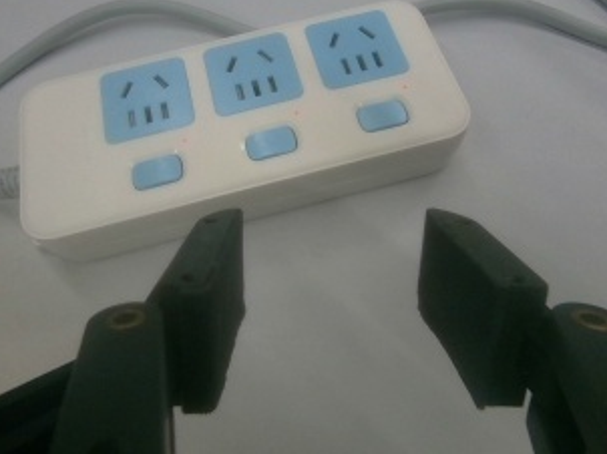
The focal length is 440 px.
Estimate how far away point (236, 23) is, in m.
0.209
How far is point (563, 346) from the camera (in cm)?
6.3
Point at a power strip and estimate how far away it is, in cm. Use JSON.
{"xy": [278, 117], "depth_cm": 15.9}
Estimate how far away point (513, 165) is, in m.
0.181
